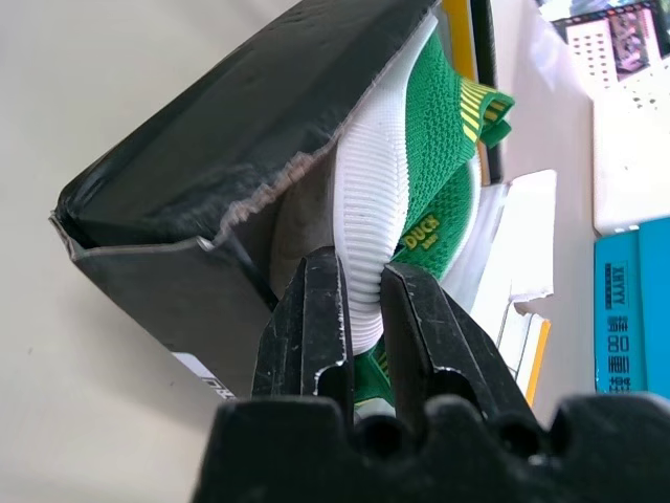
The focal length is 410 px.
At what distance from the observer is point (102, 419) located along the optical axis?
13.1 centimetres

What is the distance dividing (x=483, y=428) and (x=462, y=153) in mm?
98

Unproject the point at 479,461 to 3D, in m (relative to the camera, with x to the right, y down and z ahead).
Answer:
(0.019, 0.028, 0.054)

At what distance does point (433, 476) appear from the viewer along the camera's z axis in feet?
0.170

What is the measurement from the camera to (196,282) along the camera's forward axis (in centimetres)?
8.2

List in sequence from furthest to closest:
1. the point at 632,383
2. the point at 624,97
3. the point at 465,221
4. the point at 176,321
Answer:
the point at 624,97 > the point at 632,383 > the point at 465,221 > the point at 176,321

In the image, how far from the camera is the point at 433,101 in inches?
5.32

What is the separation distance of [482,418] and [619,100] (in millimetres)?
610

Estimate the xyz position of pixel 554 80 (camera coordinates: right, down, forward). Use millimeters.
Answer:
(269, -204, 496)

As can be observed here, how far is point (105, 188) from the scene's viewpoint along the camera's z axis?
87 mm

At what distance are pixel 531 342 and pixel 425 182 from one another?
8.47 inches

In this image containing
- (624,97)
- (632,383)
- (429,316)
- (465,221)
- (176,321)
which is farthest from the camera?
(624,97)

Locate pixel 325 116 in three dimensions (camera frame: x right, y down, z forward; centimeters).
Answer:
(-0.1, -2.8, 8.8)

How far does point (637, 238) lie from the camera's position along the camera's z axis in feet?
1.361

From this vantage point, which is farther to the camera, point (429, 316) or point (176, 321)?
point (176, 321)

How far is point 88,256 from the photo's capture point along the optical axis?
0.276 ft

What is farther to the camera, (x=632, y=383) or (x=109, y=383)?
(x=632, y=383)

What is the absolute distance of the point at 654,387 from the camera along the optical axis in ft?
1.087

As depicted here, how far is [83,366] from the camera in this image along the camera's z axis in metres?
0.131

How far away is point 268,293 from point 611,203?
49.5 cm

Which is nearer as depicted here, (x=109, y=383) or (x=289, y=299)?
(x=289, y=299)

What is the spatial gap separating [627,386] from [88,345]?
40.0 cm
